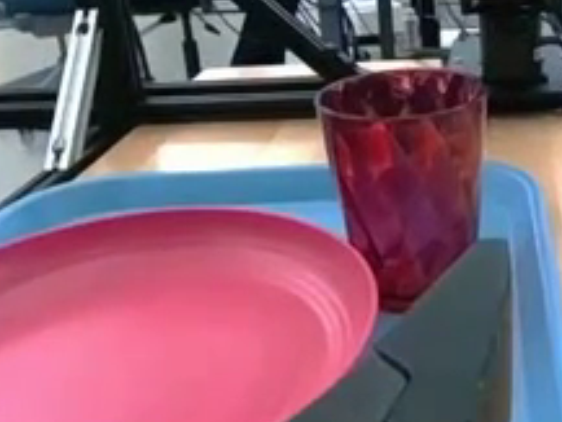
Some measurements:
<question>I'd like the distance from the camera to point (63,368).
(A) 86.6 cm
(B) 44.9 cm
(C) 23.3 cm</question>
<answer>(B) 44.9 cm</answer>
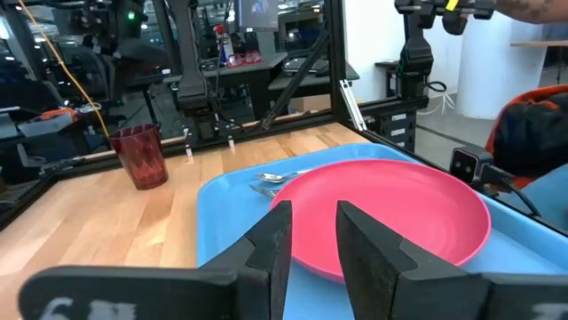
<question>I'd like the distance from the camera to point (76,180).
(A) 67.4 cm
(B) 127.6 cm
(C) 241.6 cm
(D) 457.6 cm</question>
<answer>(A) 67.4 cm</answer>
